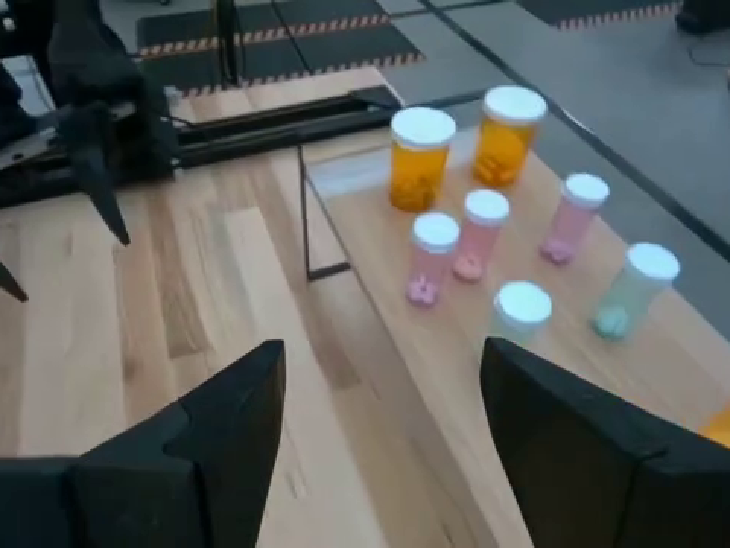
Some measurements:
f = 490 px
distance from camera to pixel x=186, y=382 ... 44cm
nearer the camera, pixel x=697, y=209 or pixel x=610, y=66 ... pixel x=697, y=209
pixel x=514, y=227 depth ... 38cm
